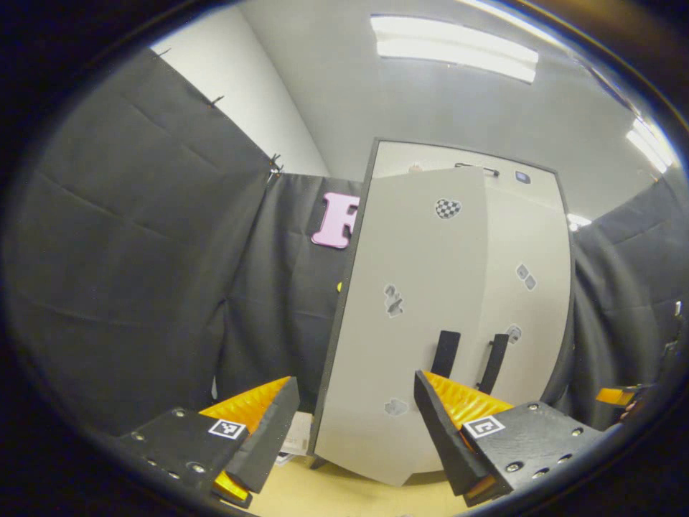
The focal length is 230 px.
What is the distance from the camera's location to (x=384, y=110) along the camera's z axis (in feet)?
5.247

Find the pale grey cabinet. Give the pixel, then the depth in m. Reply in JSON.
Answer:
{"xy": [529, 237], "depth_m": 0.380}

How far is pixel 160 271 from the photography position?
2.068ft

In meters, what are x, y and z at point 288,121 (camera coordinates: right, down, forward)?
(-0.487, -1.344, 1.618)

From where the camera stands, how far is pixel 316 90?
1.454 meters

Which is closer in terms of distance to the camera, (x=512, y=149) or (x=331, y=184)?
(x=331, y=184)

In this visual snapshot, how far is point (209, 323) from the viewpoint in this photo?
82.6 centimetres

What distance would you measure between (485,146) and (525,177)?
182.7cm

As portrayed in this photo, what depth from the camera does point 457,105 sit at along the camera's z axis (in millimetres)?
1303

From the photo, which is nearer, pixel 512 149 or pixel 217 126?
pixel 217 126

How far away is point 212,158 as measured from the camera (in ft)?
2.654

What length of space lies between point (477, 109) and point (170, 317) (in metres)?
2.477

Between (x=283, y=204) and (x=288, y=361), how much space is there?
33.99 inches

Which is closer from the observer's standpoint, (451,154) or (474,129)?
(451,154)

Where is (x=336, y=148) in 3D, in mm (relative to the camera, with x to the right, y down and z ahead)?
(-88, -1367, 2245)

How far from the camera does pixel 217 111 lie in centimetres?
74.9

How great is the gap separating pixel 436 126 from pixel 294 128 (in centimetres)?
127.3

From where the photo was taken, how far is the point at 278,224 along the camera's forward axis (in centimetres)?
109.1
